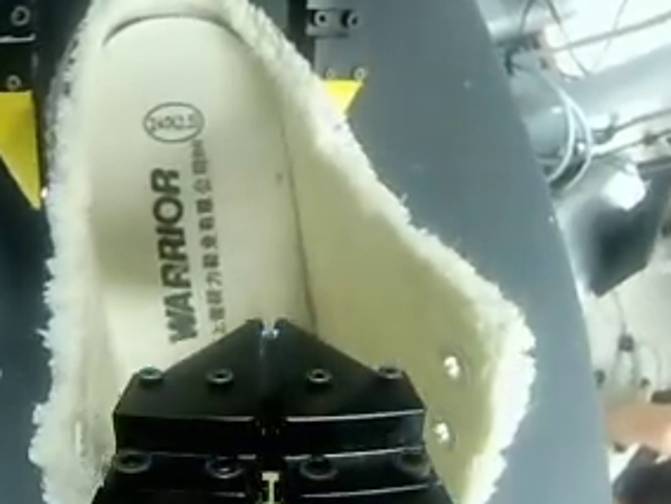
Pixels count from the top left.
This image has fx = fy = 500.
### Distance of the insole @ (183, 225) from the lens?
14.0 centimeters

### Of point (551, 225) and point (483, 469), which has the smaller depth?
point (483, 469)

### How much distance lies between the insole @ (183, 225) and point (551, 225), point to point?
20.2 centimeters

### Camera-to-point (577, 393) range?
27.0 centimeters

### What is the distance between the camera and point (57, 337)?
9.5 centimeters

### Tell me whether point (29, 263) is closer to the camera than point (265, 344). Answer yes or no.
no

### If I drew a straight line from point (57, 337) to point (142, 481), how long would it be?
4.4 centimeters

